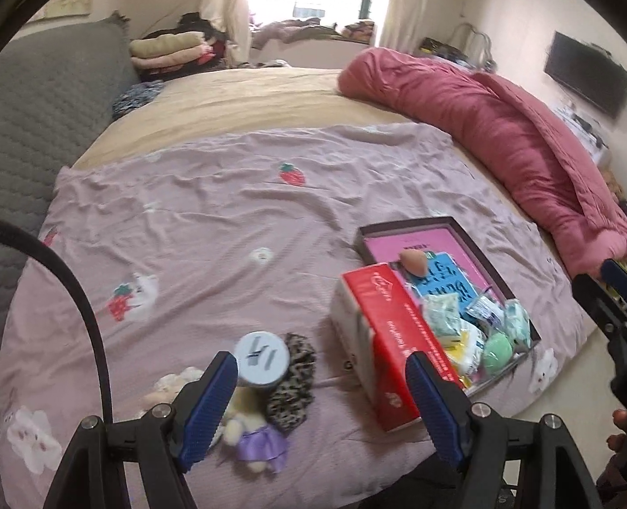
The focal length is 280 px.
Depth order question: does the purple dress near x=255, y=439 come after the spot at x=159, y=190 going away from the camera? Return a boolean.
false
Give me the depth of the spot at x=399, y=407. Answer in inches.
8.8 in
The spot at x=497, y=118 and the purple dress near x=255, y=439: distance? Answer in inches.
40.2 in
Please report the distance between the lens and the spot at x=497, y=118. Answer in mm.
671 mm
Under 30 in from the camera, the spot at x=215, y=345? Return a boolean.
true
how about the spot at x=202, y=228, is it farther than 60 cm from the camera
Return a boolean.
false
